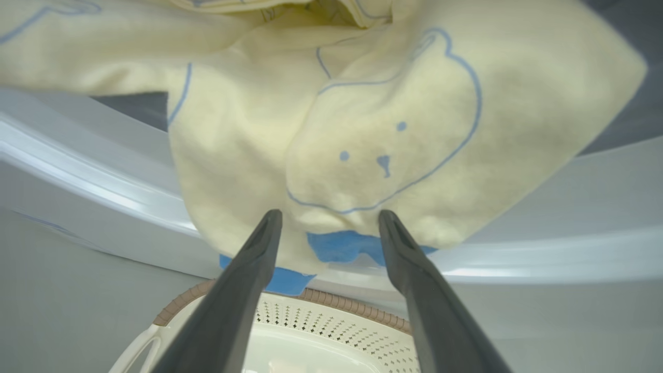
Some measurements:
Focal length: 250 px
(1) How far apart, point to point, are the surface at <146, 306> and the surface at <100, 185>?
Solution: approx. 259mm
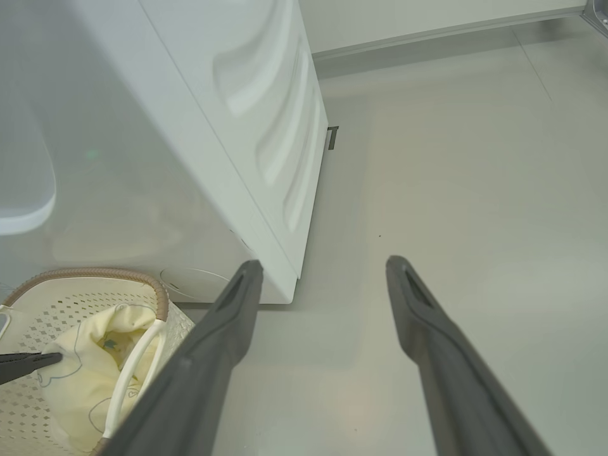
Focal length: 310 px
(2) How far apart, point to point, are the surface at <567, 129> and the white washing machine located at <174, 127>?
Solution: approx. 627mm
